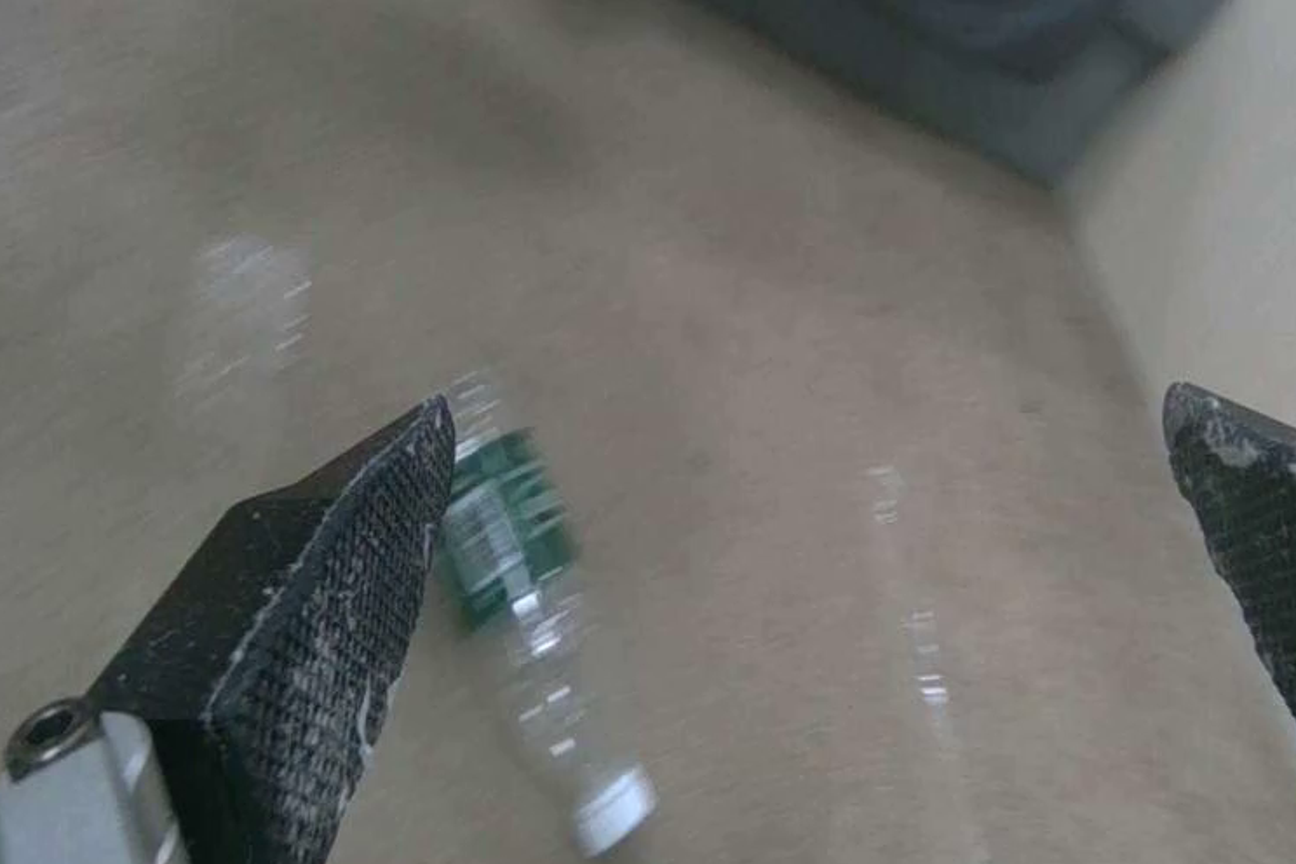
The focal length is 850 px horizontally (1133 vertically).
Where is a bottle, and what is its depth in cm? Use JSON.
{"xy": [506, 544], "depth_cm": 38.7}
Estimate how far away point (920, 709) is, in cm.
54.0
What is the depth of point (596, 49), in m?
0.68
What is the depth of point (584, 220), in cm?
59.9
